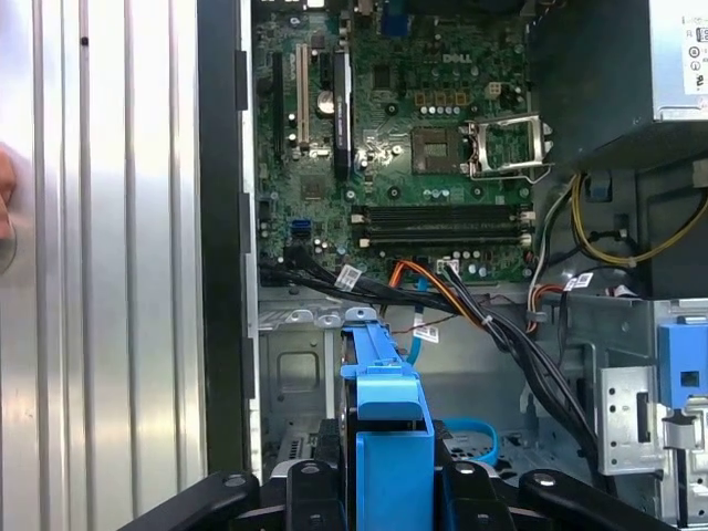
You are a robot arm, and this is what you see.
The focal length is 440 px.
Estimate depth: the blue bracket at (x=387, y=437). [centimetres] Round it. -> about 11 cm
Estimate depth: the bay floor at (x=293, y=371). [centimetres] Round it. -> about 39 cm
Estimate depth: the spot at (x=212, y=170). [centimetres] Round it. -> about 22 cm
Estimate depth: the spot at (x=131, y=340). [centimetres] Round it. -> about 39 cm
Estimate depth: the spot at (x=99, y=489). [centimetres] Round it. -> about 39 cm
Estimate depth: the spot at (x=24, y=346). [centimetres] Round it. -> about 38 cm
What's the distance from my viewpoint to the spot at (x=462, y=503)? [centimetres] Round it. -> about 9 cm
